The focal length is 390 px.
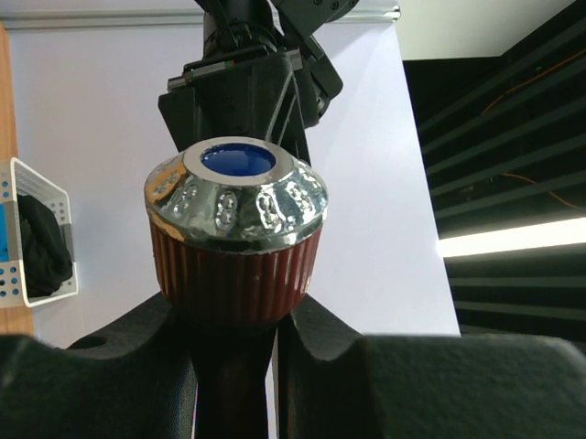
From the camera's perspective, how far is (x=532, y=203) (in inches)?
87.84

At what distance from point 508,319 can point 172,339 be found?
107.78 inches

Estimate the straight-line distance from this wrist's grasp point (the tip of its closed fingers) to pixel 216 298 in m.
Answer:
0.070

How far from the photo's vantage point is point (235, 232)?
0.227 feet

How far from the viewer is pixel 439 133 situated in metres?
2.683

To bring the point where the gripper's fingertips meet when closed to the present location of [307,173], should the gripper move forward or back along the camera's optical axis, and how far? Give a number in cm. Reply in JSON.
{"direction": "back", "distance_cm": 6.4}

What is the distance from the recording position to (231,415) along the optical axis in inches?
3.99

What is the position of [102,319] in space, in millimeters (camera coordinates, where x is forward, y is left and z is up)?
(766, 388, -204)

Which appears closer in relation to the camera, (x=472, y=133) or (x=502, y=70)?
(x=502, y=70)

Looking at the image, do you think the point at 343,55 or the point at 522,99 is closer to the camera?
the point at 343,55

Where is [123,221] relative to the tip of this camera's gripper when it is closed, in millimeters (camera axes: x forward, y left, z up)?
(657, 340, 14)

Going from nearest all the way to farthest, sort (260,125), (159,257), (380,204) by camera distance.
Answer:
(159,257) → (260,125) → (380,204)

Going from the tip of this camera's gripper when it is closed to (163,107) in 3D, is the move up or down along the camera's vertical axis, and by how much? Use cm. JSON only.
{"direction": "up", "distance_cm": 8.0}

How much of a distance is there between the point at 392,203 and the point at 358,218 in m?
0.099

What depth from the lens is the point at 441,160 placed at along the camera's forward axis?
106.07 inches

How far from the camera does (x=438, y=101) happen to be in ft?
8.839

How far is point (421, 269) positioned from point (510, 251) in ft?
5.037

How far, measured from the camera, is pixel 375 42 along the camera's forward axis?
1055mm

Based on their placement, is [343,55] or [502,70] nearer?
[343,55]

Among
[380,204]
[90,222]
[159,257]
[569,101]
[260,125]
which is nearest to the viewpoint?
[159,257]

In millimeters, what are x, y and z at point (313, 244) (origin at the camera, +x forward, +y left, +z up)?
(82, -4, -5)

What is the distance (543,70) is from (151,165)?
2.052m

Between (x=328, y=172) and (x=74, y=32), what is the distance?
25.97 inches

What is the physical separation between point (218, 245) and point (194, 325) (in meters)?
0.028

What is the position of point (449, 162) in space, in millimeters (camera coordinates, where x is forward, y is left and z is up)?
(2650, -1002, 371)

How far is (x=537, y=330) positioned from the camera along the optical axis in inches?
89.61

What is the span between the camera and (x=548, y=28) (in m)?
1.959
